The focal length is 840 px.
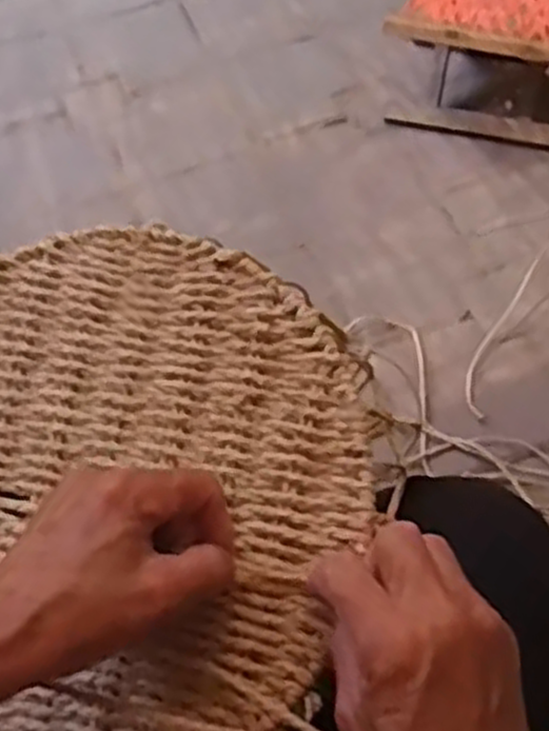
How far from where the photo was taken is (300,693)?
0.396 meters

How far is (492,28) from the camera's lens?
1113 millimetres

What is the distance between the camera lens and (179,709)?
0.405 metres

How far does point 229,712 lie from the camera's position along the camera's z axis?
0.398 m

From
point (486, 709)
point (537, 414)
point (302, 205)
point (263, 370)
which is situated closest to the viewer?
point (486, 709)

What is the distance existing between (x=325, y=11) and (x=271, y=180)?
16.05 inches

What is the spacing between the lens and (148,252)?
18.34 inches

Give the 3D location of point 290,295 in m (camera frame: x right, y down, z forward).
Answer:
(0.009, -0.037, 0.443)

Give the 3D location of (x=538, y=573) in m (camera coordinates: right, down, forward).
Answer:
(0.144, 0.113, 0.456)

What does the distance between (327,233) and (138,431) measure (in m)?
0.790

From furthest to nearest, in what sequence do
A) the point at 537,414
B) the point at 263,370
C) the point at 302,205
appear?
the point at 302,205, the point at 537,414, the point at 263,370

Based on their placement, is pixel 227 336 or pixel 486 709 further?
pixel 227 336

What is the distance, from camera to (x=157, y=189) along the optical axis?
50.23 inches

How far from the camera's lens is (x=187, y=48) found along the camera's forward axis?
1.418 m

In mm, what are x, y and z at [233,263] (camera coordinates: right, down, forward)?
(-22, -56, 455)

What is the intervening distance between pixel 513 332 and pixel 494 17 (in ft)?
1.465

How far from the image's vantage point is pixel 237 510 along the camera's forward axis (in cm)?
42.1

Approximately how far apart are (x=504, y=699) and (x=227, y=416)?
0.608 ft

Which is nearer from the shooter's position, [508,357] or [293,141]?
[508,357]

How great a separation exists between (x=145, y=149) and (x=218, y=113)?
13.3 cm

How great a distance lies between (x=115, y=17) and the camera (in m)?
1.505

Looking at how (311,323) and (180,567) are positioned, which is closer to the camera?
(180,567)

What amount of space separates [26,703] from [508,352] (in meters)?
0.800
